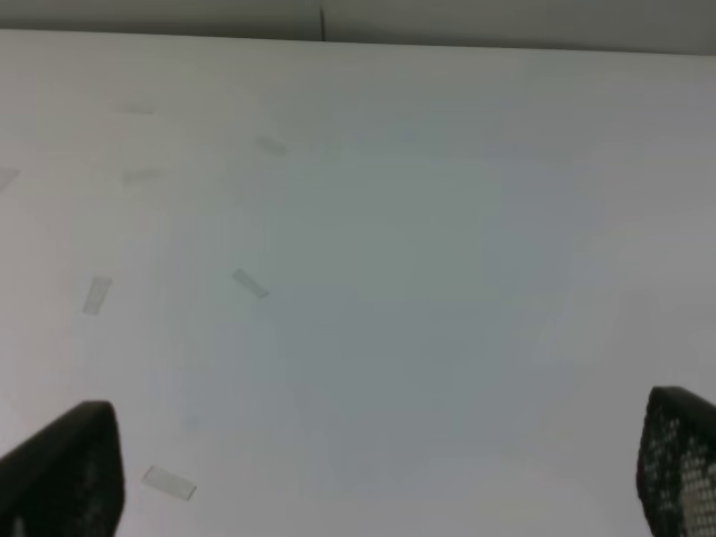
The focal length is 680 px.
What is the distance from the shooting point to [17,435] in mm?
408

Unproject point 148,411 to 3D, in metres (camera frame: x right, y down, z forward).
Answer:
(-0.130, 0.087, 0.419)

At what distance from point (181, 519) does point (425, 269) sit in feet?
0.754

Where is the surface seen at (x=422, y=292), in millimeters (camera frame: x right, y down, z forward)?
(43, 16, 477)

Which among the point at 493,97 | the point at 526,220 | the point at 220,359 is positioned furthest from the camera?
the point at 493,97

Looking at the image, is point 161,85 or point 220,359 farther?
point 161,85

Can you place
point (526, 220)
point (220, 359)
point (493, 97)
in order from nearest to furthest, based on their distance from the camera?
point (220, 359) < point (526, 220) < point (493, 97)

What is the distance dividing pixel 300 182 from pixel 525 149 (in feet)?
0.628

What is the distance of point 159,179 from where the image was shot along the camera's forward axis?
1.788ft

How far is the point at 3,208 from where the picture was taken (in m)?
0.522

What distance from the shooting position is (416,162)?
56.2 cm

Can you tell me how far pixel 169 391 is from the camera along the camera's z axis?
427 mm

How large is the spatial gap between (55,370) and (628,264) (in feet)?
1.300

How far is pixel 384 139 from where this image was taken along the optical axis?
0.581 meters

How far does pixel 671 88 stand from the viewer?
629 millimetres

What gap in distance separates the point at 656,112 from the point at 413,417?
37.6cm

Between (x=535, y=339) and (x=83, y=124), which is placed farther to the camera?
(x=83, y=124)

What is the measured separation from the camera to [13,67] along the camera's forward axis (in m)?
0.636

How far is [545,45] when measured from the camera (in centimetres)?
67.5

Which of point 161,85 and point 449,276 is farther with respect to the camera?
point 161,85

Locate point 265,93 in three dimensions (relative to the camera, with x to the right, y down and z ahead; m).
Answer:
(-0.085, -0.159, 0.617)

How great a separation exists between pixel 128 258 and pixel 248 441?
0.565 feet

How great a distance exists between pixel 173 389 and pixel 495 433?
0.654 feet
